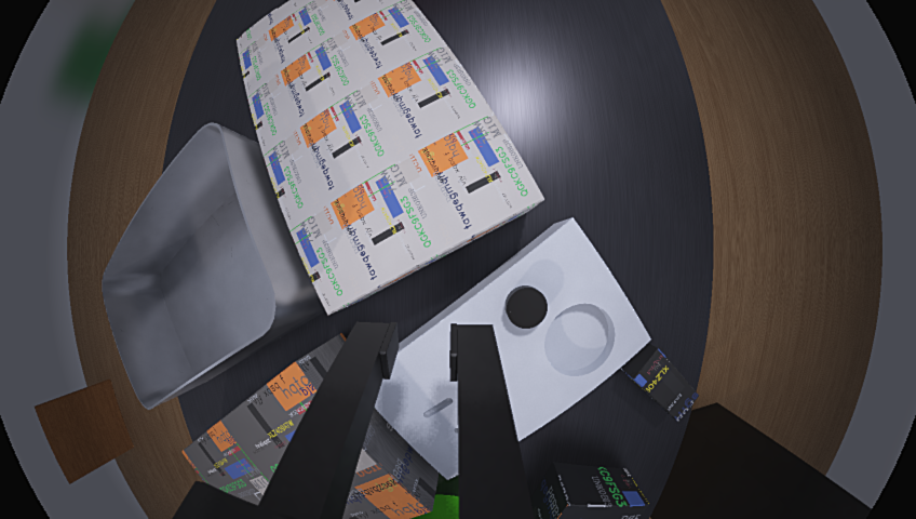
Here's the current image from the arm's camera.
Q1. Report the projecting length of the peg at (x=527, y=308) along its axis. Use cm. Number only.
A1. 0.9

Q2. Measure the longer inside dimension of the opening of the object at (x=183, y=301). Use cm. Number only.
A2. 23.6

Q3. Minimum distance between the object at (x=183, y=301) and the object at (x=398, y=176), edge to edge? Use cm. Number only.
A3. 0.4

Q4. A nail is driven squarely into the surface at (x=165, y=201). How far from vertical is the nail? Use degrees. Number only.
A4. 90

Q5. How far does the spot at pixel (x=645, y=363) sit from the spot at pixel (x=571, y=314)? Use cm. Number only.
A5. 7.4

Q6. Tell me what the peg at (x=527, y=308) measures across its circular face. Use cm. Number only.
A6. 2.2

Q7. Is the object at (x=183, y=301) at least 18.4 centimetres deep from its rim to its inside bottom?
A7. No

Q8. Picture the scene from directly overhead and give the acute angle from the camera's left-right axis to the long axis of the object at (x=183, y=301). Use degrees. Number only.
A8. 29

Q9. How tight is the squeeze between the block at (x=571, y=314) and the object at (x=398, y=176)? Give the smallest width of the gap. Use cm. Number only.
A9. 1.8

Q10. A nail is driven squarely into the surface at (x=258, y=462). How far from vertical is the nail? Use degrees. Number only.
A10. 0

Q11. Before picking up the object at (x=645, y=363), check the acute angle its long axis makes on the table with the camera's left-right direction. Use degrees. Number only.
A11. 41

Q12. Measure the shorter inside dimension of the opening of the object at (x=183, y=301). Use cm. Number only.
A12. 13.3

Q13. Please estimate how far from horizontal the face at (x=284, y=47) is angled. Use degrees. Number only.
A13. 0

